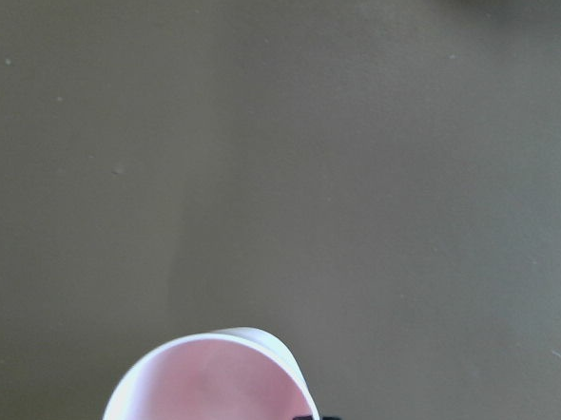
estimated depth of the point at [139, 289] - 25 cm.
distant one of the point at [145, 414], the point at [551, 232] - The point at [551, 232].
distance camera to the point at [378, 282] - 25 cm.
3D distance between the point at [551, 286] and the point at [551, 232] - 3 cm.
